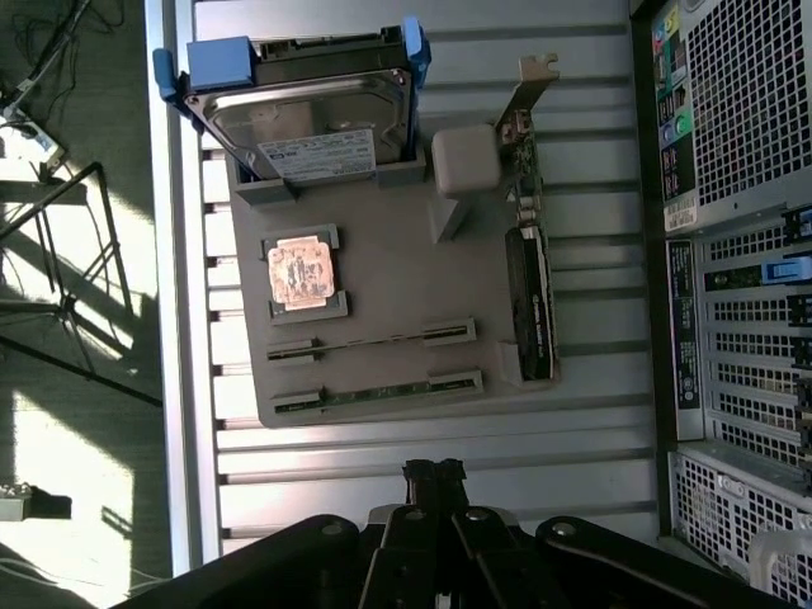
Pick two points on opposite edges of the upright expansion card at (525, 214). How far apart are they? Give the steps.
Real size ≈ 18.6 cm
Edges: (524, 380), (527, 59)
Size in the image = √((527 − 524)² + (380 − 59)²) = 321 px
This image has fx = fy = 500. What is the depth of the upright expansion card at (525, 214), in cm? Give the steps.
Distance from the camera = focal length × real size ÷ size in the image = 500 × 18.6 ÷ 321 = 29.0 cm
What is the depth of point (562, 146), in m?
0.370
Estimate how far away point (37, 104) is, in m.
1.203
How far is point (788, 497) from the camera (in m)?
0.252
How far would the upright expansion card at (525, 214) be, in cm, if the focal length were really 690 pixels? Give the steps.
Distance from the camera = focal length × real size ÷ size in the image = 690 × 18.6 ÷ 321 = 40.0 cm
